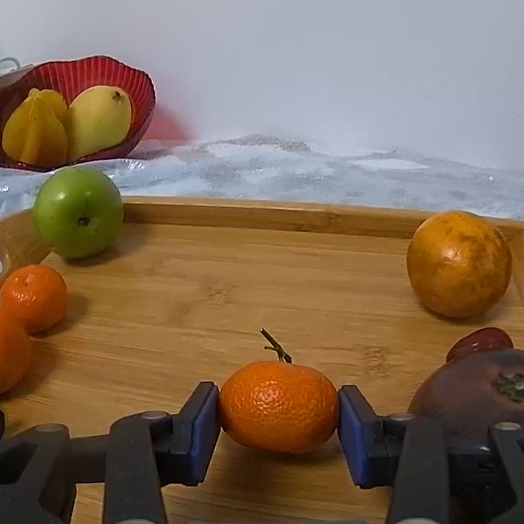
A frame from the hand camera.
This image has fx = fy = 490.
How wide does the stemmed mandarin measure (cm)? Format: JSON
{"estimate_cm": 3.3}
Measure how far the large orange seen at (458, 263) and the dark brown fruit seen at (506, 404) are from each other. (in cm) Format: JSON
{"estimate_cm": 9.5}
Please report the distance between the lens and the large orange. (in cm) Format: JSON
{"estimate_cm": 20.8}
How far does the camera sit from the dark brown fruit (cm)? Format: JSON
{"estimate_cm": 12.6}
